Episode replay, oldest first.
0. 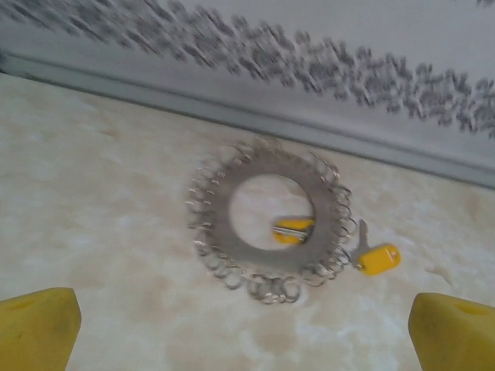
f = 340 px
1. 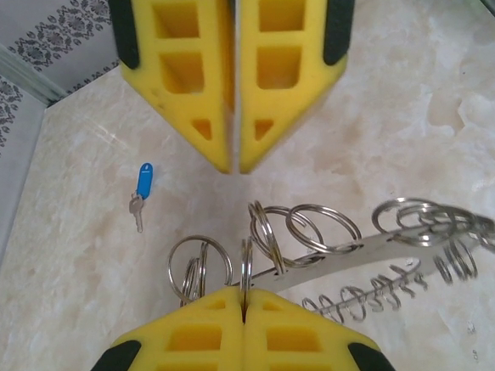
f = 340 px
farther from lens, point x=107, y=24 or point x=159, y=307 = point x=107, y=24
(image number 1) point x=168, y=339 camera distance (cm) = 6.6
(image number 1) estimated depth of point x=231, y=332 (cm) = 6.8
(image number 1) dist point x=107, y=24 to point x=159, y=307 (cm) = 55.5
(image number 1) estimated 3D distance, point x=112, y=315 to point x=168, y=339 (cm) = 34.5
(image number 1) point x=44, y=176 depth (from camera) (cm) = 56.9
